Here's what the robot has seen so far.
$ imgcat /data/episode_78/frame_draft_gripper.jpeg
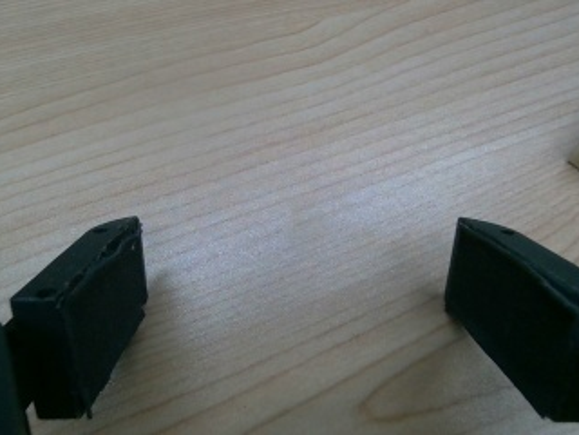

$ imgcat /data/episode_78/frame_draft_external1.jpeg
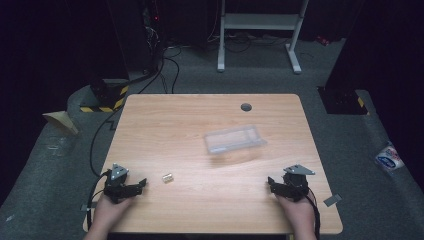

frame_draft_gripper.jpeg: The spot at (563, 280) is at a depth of 7 cm.
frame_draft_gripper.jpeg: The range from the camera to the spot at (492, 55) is 15 cm.
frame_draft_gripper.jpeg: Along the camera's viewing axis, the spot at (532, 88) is 15 cm out.
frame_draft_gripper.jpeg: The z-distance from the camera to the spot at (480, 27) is 16 cm.
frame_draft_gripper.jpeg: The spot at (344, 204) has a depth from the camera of 12 cm.
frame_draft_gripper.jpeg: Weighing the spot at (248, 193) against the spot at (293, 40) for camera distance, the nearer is the spot at (248, 193).
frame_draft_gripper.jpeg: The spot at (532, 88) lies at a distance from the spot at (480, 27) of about 3 cm.
